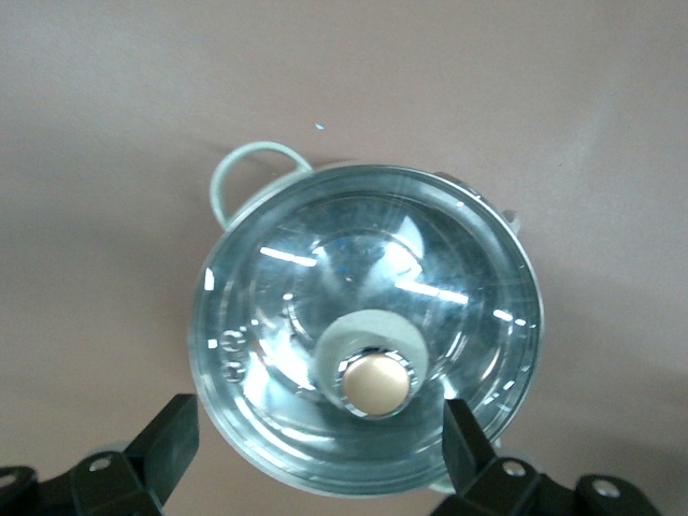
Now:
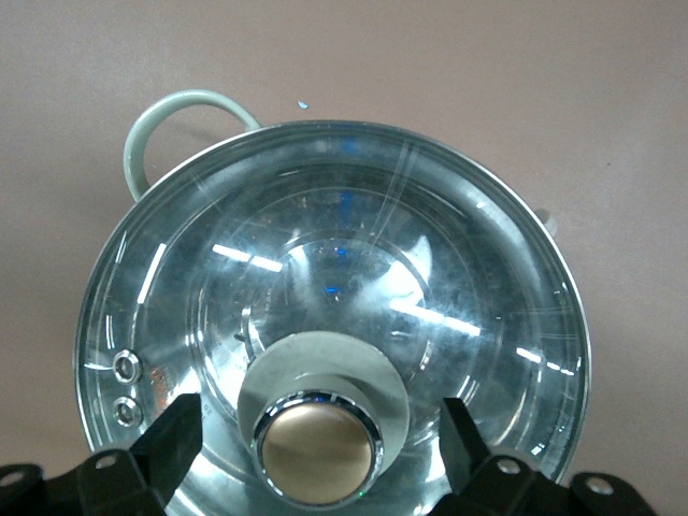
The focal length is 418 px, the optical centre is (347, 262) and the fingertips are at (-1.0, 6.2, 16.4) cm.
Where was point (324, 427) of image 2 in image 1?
[379, 368]
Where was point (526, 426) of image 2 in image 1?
[501, 366]
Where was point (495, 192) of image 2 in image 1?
[471, 204]
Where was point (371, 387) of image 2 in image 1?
[403, 343]
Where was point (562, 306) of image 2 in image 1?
[523, 277]
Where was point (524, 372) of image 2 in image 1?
[499, 328]
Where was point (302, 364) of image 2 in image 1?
[357, 332]
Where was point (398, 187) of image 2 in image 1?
[399, 198]
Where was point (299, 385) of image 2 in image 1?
[359, 344]
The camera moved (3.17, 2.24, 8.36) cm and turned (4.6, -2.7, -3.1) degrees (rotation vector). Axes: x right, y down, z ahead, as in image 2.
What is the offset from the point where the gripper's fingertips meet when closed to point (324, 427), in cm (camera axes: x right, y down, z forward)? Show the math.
Same point in image 1: (379, 368)
Lens distortion: small
Without the rotation = (379, 368) rotated by (-4.6, 2.7, 3.1) degrees = (393, 407)
Shift in x = 393 - 324 = 69 px
Pixels from centre = 393 - 347 = 46 px
Depth = (focal length · move right - pixels from centre · move ahead) / shift = (418 · 3.17 - 46 · 8.36) / 69 = (1325.06 - 384.56) / 69 = 940.5 / 69 = 13.6 cm
Right of the camera = (x - centre x) · depth / focal length = (324 - 347) · 13.6 / 418 = -0.7 cm
Down from the camera = (y - centre y) · depth / focal length = (427 - 262) · 13.6 / 418 = 5.4 cm
Offset = (right, down, depth) - fingertips = (-0.7, 5.4, 13.6) - (-1.0, 6.2, 16.4) = (0.3, -0.8, -2.8) cm
Between the fingers? maybe
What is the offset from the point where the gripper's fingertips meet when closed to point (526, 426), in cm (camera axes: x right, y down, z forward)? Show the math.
Same point in image 1: (501, 366)
Lens distortion: small, but the shift is too small to rely on once the turn is undone
Estimated depth ≈ 19.3 cm
Right of the camera = (x - centre x) · depth / focal length = (526 - 347) · 19.3 / 418 = 8.3 cm
Down from the camera = (y - centre y) · depth / focal length = (426 - 262) · 19.3 / 418 = 7.6 cm
Offset = (right, down, depth) - fingertips = (8.3, 7.6, 19.3) - (-1.0, 6.2, 16.4) = (9.3, 1.4, 2.9) cm
Between the fingers? no
